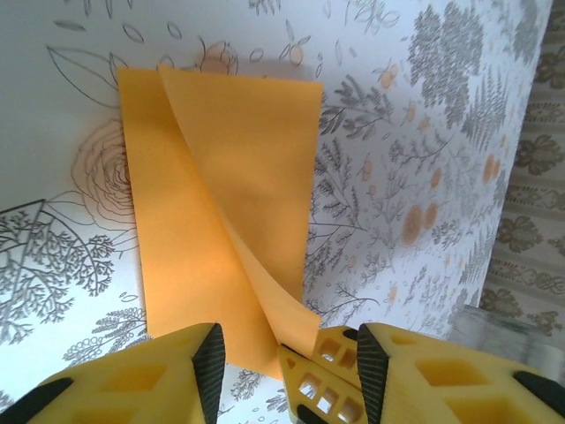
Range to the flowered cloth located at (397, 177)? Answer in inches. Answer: It's 10.9 inches away.
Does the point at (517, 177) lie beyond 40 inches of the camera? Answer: nope
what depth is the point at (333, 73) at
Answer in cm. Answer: 19.3 centimetres or so.
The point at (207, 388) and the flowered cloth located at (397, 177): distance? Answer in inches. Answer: Approximately 9.2 inches.
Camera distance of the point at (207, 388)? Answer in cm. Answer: Estimated at 8.1 centimetres.
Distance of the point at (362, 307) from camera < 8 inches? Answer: nope
